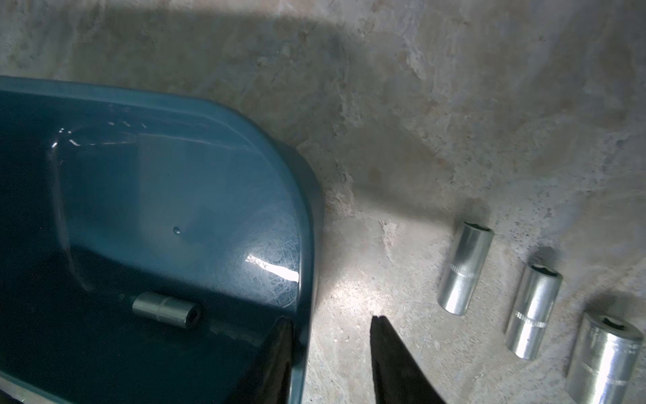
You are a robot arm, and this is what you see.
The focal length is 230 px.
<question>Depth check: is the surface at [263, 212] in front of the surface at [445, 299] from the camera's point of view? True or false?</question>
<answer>false</answer>
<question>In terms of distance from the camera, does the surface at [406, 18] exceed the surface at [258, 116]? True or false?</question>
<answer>false</answer>
